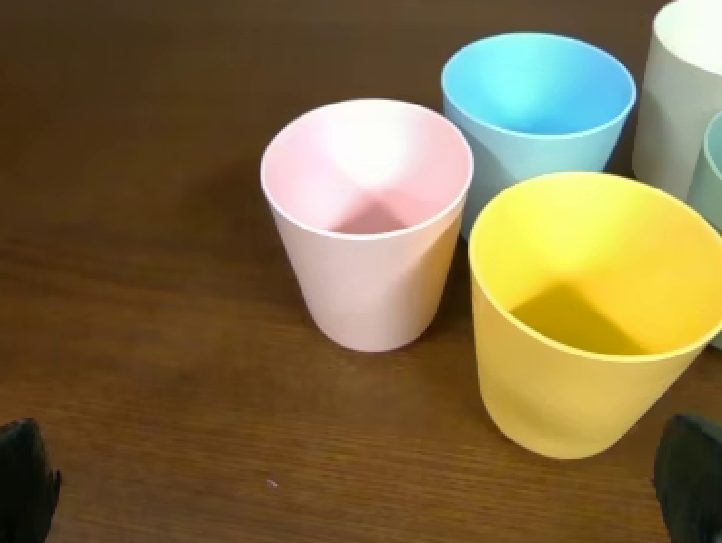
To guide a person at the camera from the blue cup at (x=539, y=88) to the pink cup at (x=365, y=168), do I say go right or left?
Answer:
left
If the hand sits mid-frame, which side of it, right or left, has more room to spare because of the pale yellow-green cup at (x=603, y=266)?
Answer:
left
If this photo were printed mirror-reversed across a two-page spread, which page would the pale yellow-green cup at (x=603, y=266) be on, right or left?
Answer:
left
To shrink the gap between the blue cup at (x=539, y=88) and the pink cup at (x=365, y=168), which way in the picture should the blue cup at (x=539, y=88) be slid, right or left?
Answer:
left
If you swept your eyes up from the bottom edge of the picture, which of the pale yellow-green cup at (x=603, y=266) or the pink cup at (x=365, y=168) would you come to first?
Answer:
the pale yellow-green cup
